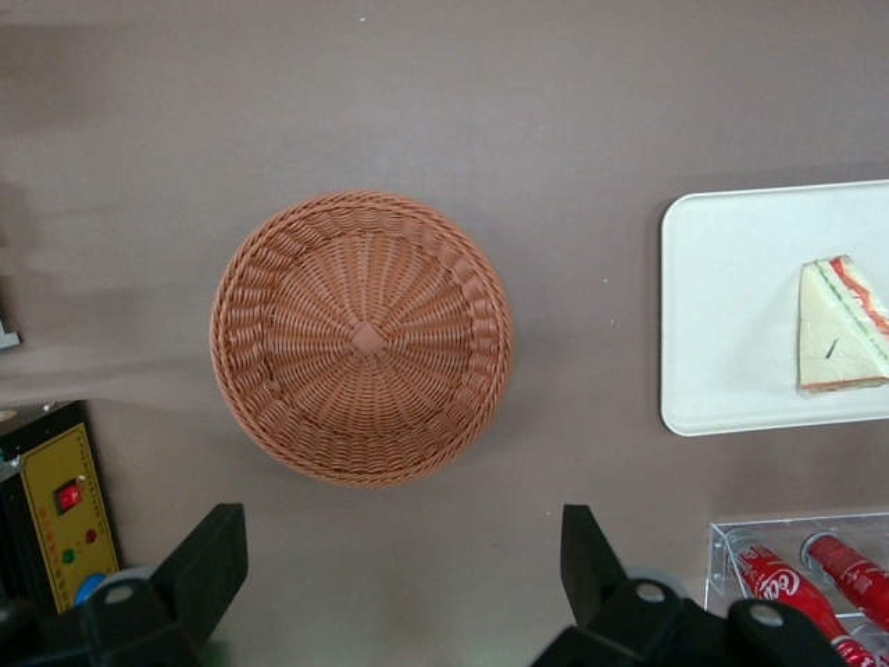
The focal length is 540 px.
So is the basket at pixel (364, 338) left of the fingers, or right of them?
[A] left [B] right
-> [A]
What advance is still needed to bring the fingertips level with the basket?
[A] 18.5 centimeters [B] 8.4 centimeters [C] 40.6 centimeters
-> [C]
